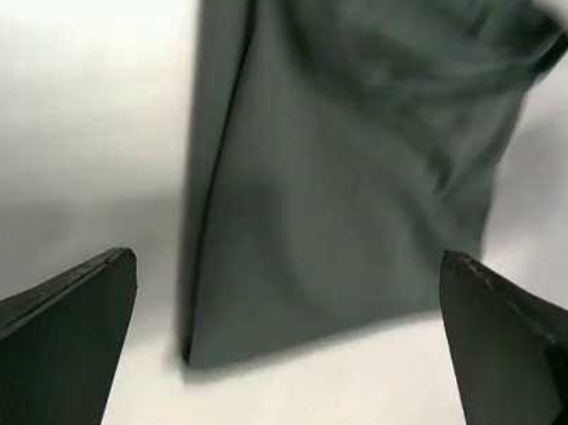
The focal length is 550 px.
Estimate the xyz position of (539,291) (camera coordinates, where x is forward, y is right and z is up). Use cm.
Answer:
(46.3, 22.0, -6.9)

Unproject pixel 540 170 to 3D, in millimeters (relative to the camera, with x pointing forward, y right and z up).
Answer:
(395, 189, 31)

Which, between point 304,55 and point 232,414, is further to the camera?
point 232,414

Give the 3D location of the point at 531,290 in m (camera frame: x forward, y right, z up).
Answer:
(0.453, 0.208, -0.066)

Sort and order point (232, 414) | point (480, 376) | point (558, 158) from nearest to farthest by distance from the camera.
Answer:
point (480, 376), point (232, 414), point (558, 158)

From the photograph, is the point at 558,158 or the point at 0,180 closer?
the point at 0,180

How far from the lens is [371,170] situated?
0.875 feet

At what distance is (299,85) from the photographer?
22.8 centimetres

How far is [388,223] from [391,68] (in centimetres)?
8.2

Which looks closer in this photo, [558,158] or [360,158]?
[360,158]

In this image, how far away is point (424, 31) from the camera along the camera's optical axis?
24.6cm

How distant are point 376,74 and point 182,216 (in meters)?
0.106

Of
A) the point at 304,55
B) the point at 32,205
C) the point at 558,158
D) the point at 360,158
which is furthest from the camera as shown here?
the point at 558,158

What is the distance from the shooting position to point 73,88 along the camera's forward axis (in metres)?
0.188

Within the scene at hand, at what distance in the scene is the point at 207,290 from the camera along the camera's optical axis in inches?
9.33

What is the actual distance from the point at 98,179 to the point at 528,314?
0.523 ft

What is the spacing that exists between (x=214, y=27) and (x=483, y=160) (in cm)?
18.9

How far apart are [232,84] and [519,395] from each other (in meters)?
0.160

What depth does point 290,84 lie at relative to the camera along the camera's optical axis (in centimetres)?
22.6

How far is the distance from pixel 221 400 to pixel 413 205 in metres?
0.143

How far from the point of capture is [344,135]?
0.824 ft

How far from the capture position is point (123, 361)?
24.0 cm

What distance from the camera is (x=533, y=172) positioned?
1.279 feet
